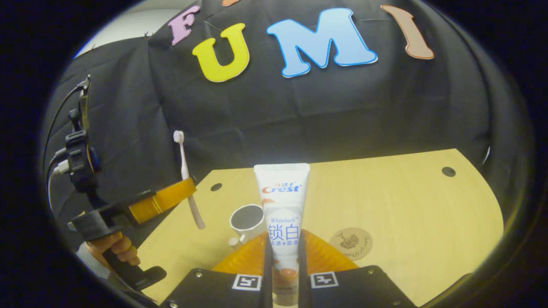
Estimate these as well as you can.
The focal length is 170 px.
the coaster at [351, 241] vs the surface at [252, 54] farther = the surface at [252, 54]
farther of the surface at [353, 67] and the cup at [246, 219] = the surface at [353, 67]
farther object (the surface at [396, 253] | the surface at [218, 220]) = the surface at [218, 220]
the surface at [343, 125] distance from lens = 558mm
point-to-point distance the coaster at [351, 241]–the cup at [246, 219] = 225mm
